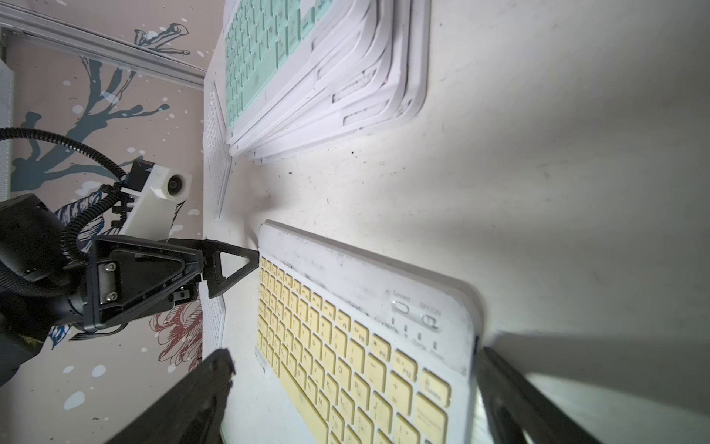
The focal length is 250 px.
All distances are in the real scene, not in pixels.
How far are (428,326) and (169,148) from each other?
78.9cm

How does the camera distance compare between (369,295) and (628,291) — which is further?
(369,295)

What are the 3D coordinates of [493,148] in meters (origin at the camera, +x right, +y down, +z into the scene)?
(0.053, -0.025, 0.094)

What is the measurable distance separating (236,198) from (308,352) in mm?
272

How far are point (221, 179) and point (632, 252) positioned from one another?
51.0cm

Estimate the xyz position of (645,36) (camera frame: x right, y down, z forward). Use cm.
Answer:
(7.7, -4.5, 6.5)

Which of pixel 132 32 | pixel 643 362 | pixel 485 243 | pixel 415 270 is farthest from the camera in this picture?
pixel 132 32

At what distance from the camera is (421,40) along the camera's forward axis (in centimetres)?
11.4

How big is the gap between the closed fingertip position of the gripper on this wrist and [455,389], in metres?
0.043

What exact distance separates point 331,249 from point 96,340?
748mm

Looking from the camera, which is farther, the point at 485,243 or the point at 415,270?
the point at 415,270

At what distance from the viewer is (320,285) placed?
0.179 metres

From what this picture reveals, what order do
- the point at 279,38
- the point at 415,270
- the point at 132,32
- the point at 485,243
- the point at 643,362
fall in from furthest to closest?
1. the point at 132,32
2. the point at 279,38
3. the point at 415,270
4. the point at 485,243
5. the point at 643,362

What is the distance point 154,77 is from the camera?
640mm

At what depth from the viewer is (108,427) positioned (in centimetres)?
58.9

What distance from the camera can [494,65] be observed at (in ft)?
0.308

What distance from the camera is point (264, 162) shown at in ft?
0.917

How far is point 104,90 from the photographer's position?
0.583m

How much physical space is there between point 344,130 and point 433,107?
2.25 inches

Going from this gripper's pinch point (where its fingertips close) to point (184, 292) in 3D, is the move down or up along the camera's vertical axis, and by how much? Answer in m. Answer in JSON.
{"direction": "down", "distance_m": 0.028}

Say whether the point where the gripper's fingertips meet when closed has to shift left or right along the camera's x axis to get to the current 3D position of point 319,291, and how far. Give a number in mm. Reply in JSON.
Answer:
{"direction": "left", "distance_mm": 25}

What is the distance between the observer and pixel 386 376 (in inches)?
5.04

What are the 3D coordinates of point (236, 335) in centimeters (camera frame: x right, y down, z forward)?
(-18.0, 16.6, 38.3)

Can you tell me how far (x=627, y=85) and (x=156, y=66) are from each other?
859mm

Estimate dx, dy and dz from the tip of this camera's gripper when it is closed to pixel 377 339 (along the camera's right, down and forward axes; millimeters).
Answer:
(12, 9, 38)

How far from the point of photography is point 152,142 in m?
0.639

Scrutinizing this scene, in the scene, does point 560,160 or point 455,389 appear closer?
point 560,160
